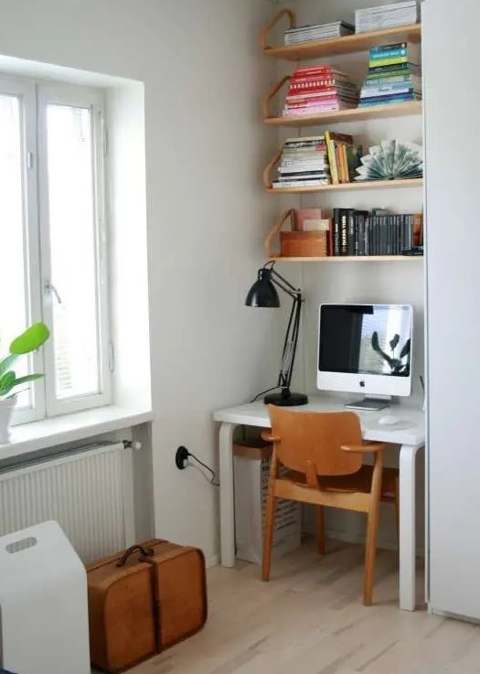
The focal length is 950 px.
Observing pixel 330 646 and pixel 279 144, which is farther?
pixel 279 144

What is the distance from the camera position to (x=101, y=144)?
3.87m

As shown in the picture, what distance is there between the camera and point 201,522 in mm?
4180

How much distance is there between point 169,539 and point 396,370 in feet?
3.95

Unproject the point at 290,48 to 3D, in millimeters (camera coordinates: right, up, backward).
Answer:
(223, 1280, -4227)

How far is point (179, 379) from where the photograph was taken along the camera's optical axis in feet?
13.2

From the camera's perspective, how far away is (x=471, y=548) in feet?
11.5

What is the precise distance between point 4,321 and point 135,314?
1.84 feet

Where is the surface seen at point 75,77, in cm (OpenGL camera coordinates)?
(-63, 99, -362)

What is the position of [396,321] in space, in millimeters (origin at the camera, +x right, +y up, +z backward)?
(677, 67, -4117)

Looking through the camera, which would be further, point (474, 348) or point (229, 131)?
point (229, 131)

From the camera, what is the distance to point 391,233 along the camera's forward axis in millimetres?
4062

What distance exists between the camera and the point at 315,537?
4.60m

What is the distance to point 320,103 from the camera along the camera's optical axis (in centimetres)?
416

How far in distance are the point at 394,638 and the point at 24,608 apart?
1389 millimetres

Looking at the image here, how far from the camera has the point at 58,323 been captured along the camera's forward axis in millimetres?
3768

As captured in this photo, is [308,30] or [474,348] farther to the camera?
[308,30]

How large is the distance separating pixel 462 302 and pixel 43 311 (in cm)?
158

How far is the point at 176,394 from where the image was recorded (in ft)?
13.2

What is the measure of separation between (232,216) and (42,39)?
124cm

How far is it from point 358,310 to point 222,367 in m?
0.66
